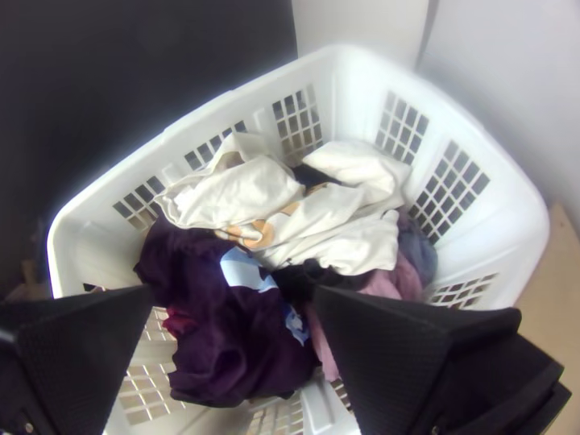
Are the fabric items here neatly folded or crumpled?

They are crumpled and piled loosely together.

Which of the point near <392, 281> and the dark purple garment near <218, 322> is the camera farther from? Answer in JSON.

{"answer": "point near <392, 281>"}

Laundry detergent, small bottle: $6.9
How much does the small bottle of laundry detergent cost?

It costs $6.9.

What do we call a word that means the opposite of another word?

It is called an antonym.

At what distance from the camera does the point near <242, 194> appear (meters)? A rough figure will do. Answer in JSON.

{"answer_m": 0.38}

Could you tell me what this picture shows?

A white plastic laundry basket holds a jumble of clothes in white, dark purple, pink and other colours, with two black gripper fingers reaching in from the bottom of the view.

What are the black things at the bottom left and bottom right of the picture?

They are the fingers of a gripper.

